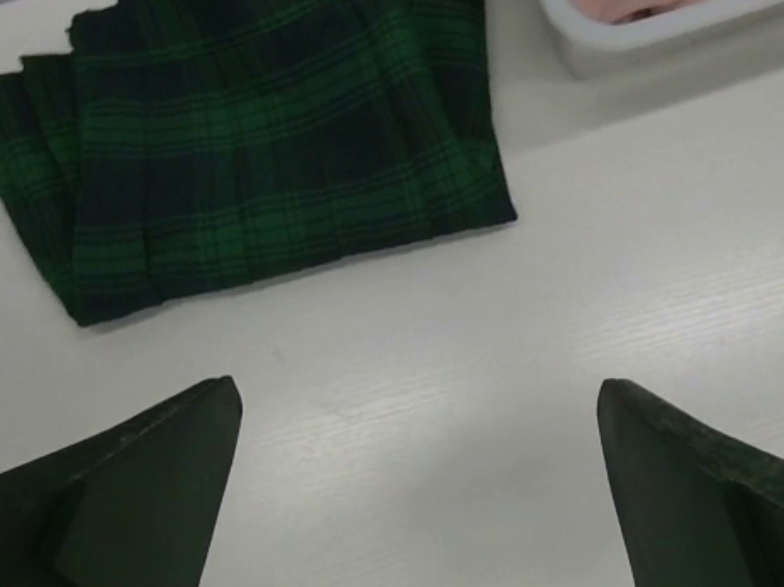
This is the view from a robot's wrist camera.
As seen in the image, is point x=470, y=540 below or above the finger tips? below
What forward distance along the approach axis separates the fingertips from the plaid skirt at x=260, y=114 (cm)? 27 centimeters
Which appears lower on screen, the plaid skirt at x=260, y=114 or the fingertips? the fingertips
